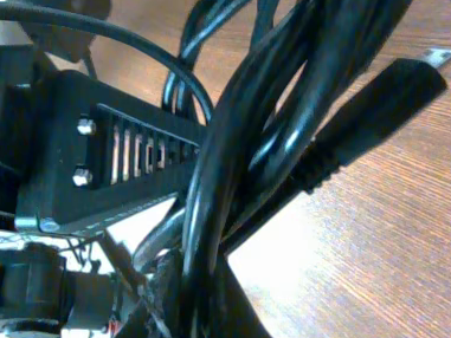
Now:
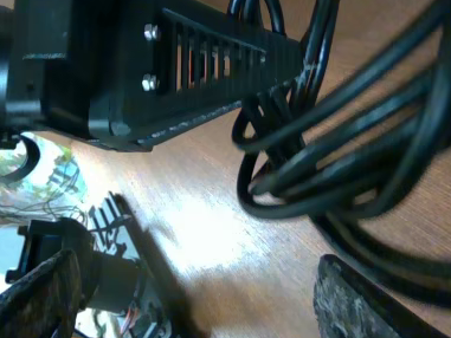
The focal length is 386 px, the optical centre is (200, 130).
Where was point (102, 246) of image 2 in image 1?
[77, 265]
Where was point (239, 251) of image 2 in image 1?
hidden
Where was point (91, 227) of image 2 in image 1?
[66, 246]
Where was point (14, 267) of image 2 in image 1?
out of view
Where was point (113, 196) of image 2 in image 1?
hidden
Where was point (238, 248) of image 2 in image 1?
hidden
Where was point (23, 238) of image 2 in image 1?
out of view
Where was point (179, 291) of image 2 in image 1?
hidden
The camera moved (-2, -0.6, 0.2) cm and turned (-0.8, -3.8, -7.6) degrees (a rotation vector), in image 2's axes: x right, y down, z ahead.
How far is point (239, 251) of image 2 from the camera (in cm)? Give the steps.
Match in image 1: hidden, so can't triangulate
Estimated depth ≈ 40.5 cm
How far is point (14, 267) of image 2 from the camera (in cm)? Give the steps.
Match in image 1: out of view, so can't triangulate
Estimated depth ≈ 36.4 cm
